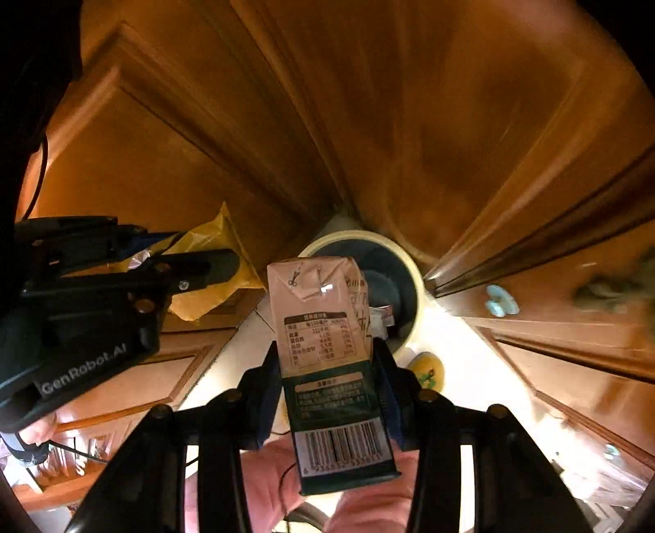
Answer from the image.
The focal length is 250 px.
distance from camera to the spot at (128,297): 6.8 centimeters.
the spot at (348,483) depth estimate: 6.7 centimeters.
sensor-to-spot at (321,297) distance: 10.4 centimeters.
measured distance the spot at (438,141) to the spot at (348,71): 7.1 centimeters.
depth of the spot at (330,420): 8.4 centimeters.
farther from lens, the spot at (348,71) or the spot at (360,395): The spot at (348,71).
